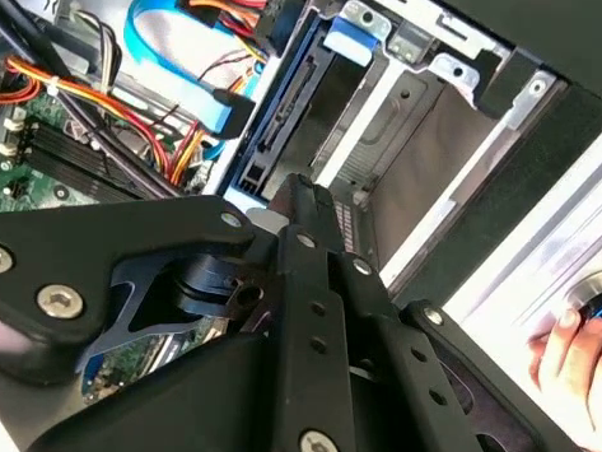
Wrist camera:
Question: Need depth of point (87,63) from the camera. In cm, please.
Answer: 32.6 cm.

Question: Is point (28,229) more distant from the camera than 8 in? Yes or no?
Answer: No.

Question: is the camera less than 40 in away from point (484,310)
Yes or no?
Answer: Yes.

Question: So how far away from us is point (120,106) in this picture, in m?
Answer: 0.257 m.

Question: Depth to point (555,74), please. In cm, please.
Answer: 16.3 cm.

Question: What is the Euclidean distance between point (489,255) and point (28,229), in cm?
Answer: 16.0 cm.

